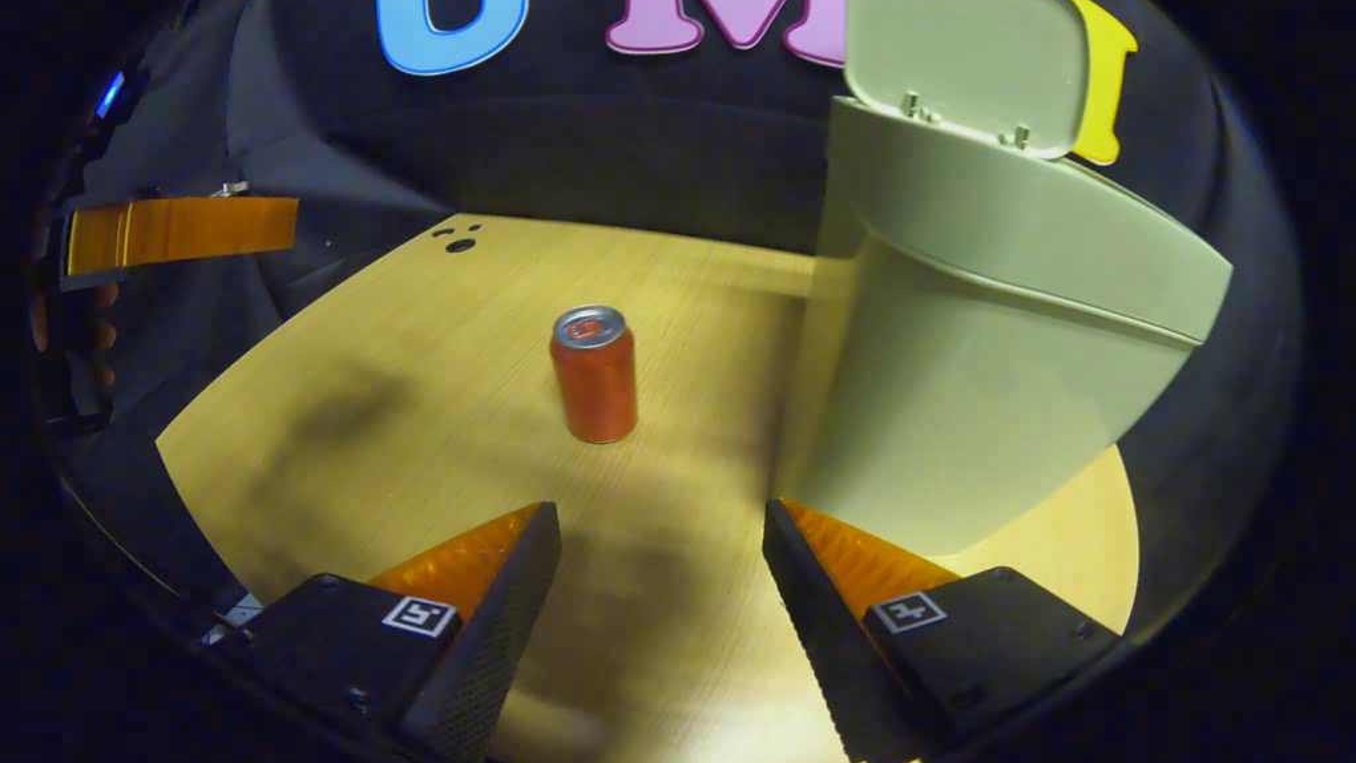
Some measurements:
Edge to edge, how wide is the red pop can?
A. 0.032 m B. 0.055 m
B.
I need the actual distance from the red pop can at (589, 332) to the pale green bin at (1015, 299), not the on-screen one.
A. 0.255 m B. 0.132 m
A.
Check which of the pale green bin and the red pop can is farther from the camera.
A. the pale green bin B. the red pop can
B.
